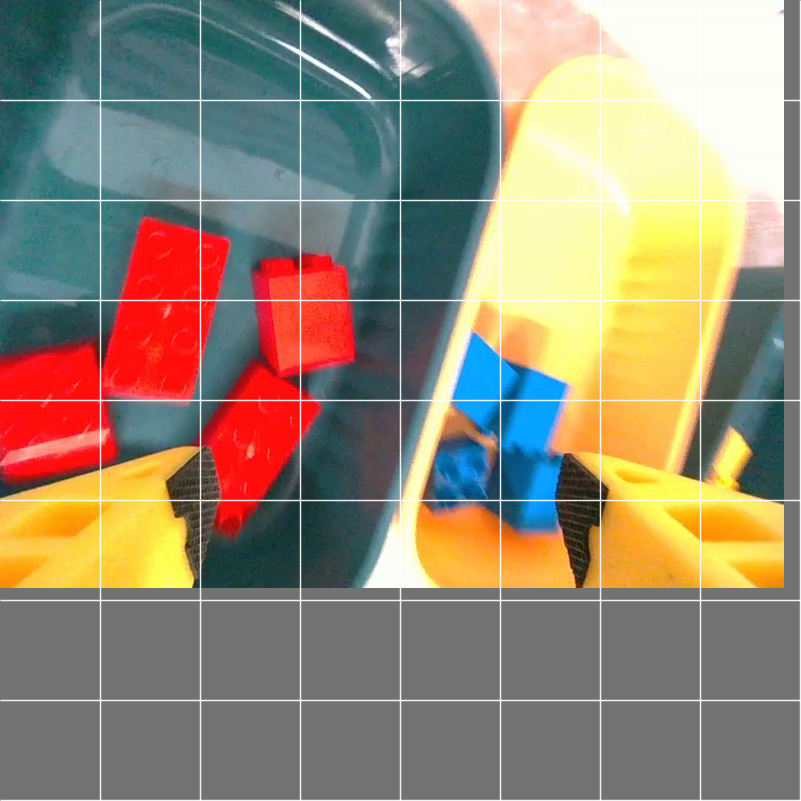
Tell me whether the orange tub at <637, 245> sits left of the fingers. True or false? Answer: false
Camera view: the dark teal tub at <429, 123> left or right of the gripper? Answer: right
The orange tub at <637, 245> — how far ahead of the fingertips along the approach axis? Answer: 21.5 centimeters
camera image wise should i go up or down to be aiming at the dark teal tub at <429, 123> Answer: up
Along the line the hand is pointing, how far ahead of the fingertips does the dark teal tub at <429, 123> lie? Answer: 14.5 centimeters
